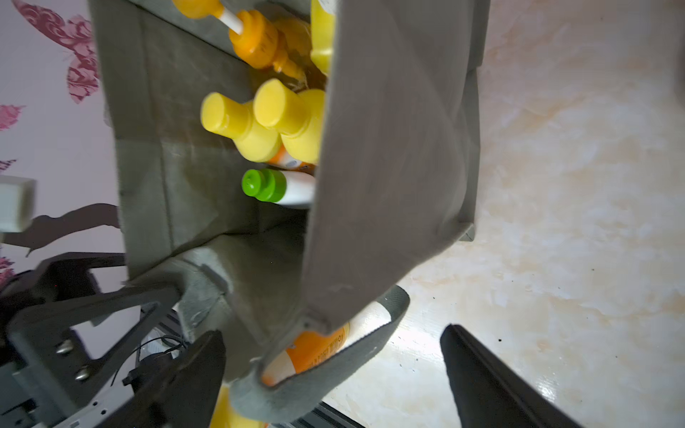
1. Quick one: the surface at (496, 411) or the surface at (152, 167), which is farther out from the camera?
A. the surface at (152, 167) B. the surface at (496, 411)
A
2. Report the depth value at the surface at (266, 47).
A. 196 mm B. 96 mm
A
3. Going by depth from the camera, is the surface at (512, 176) the nearer one relative to the surface at (318, 16)?
A. Yes B. No
B
4. Please report the distance between the lens and the surface at (53, 398).
A. 145 mm B. 249 mm C. 734 mm D. 428 mm
A
5. What's the depth of the surface at (115, 128) in this frame?
A. 169 mm B. 80 mm
A
